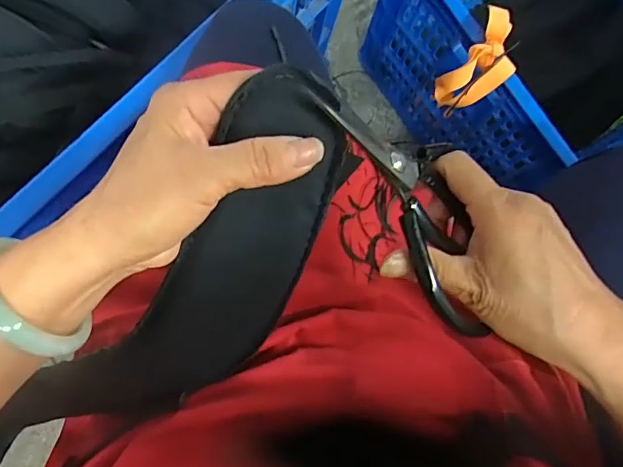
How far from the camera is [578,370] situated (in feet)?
0.82

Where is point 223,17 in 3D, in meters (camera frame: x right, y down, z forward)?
(-0.071, -0.176, 0.382)

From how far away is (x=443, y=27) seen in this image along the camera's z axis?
0.64 metres

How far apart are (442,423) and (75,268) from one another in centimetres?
20.5

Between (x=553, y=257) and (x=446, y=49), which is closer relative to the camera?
(x=553, y=257)

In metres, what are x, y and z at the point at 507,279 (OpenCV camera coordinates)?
(0.102, 0.024, 0.251)

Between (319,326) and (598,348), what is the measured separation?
18.3cm

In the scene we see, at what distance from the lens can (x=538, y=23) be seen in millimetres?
896

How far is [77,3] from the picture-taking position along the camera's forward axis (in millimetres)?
677

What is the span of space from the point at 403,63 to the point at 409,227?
598 millimetres

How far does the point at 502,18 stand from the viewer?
1.806ft

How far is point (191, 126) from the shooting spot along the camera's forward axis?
0.22 metres

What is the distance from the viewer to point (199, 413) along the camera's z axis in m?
0.28

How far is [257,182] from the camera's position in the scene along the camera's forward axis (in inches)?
8.59

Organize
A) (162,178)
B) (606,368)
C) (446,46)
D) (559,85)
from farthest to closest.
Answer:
(559,85) > (446,46) > (606,368) > (162,178)

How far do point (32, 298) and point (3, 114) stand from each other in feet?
1.37

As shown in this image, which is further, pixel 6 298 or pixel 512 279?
pixel 512 279

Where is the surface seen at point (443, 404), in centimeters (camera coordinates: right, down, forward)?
(8.2, 10.7, 30.2)

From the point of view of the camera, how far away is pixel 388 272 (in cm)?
25.4

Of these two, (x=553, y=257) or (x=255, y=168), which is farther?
(x=553, y=257)

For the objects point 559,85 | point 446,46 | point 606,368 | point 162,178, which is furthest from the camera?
point 559,85

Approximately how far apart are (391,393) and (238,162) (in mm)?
172

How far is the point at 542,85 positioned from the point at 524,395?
0.62 metres
